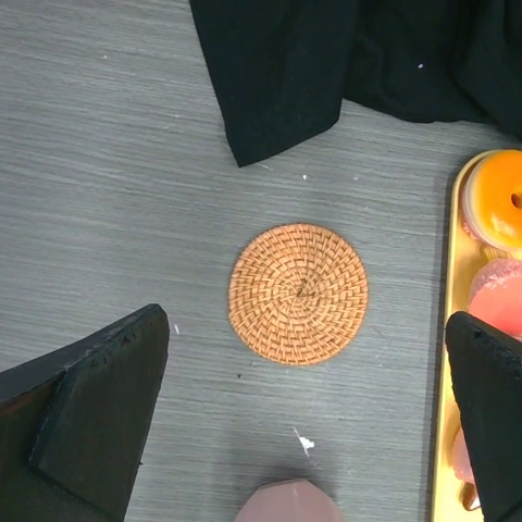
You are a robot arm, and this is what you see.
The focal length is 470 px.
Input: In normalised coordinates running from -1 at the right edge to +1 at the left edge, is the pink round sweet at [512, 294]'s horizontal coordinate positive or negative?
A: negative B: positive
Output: A
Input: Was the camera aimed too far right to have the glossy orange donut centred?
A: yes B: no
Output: B
